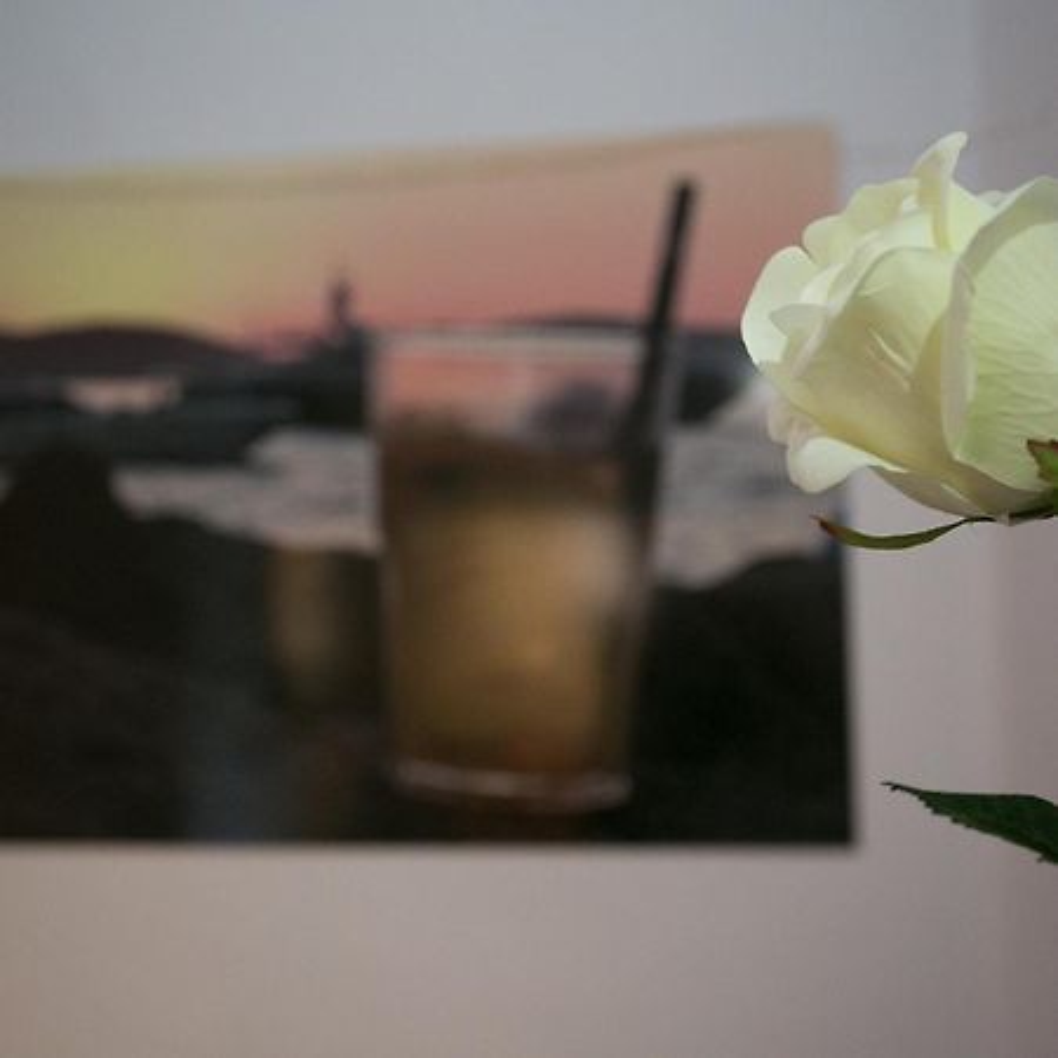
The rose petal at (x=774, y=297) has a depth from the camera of 318 mm.
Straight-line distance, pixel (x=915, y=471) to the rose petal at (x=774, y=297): 40 mm.
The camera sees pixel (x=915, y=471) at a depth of 301 mm.
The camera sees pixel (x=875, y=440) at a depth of 302 mm.
